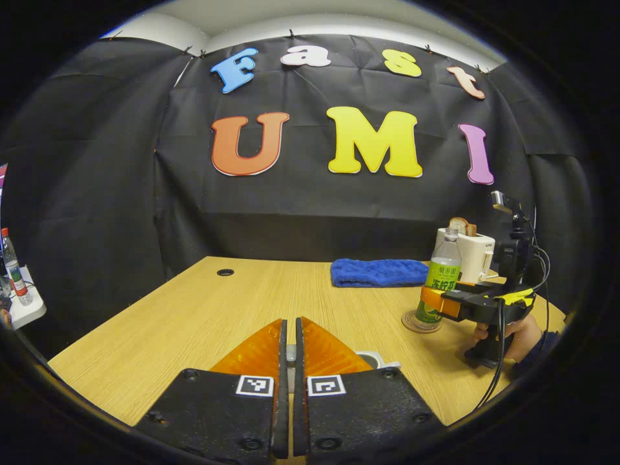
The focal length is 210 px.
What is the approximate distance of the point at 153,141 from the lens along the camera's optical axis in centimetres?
61.2

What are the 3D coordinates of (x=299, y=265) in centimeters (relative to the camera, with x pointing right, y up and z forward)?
(-3.2, -12.4, 67.1)

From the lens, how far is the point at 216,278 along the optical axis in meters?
0.527

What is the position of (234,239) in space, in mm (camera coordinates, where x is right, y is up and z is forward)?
(-269, -27, 705)

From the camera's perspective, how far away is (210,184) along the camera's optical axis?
681 mm

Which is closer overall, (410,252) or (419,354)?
(419,354)

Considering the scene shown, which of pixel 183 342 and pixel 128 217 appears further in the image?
pixel 128 217

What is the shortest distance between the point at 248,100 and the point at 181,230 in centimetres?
67.1

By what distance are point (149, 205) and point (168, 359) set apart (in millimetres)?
720

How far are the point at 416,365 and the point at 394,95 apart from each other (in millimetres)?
953

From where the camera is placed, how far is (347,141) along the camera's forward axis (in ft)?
2.139

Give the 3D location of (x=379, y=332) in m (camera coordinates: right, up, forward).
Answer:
(0.131, -0.204, 0.320)

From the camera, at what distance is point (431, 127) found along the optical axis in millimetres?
610

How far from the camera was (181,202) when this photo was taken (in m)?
0.697

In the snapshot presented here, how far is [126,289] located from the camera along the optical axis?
1.758ft

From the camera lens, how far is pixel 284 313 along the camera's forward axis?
1.266ft

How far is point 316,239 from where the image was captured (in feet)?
2.262

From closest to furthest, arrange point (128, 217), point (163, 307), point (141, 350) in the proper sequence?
point (141, 350) → point (163, 307) → point (128, 217)

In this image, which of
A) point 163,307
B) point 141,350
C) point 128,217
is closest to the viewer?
point 141,350

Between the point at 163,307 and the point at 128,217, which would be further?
the point at 128,217

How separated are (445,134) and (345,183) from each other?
20.21 inches

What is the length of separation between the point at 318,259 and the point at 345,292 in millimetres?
231

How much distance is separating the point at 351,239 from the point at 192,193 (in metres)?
0.610
